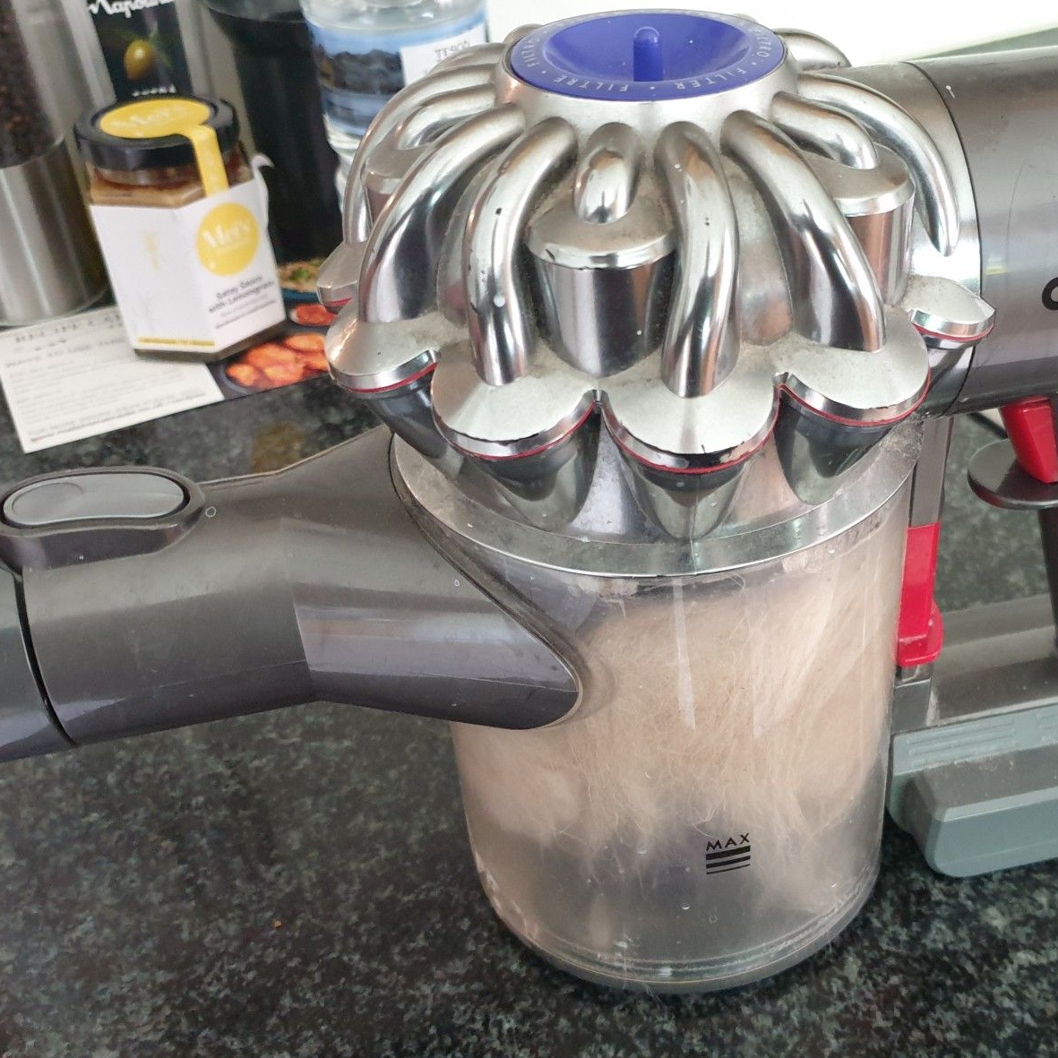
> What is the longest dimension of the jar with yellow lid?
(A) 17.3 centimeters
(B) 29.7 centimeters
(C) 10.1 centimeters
(C) 10.1 centimeters
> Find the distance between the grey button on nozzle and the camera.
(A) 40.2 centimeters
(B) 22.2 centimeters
(A) 40.2 centimeters
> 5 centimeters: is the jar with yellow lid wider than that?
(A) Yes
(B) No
(A) Yes
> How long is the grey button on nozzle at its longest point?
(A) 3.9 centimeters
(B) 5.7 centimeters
(A) 3.9 centimeters
